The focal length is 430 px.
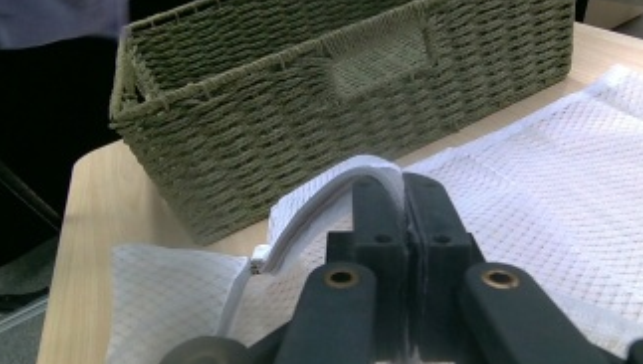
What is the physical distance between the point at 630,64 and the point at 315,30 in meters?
0.357

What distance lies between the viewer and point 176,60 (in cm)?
51.9

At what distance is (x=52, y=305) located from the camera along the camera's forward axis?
0.347 metres

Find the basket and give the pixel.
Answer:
[333, 72]

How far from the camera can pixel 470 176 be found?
32.3 centimetres

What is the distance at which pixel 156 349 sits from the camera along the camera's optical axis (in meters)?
0.277

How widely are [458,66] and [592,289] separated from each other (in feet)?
0.660

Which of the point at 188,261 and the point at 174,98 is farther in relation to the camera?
the point at 188,261

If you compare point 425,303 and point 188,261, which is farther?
point 188,261

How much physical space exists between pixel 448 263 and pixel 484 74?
1.072ft

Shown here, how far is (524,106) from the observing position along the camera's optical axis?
15.02 inches

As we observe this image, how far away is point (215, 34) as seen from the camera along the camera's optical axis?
52.1 cm

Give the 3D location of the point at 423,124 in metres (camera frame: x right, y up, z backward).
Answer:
(0.087, 0.049, -0.365)

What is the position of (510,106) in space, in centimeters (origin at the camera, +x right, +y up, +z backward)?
(17.5, 7.0, -38.7)

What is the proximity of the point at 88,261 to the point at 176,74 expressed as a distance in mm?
245

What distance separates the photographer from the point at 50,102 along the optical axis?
3.515ft

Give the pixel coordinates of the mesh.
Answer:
[632, 174]

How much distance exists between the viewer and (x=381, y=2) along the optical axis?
22.47 inches
